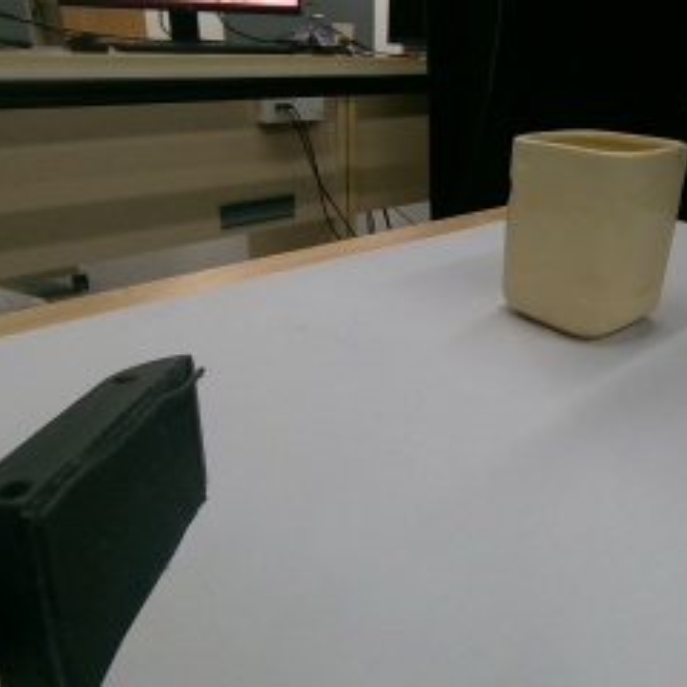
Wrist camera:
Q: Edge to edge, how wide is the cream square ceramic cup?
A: Roughly 9.4 cm
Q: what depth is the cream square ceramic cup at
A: Roughly 33.0 cm
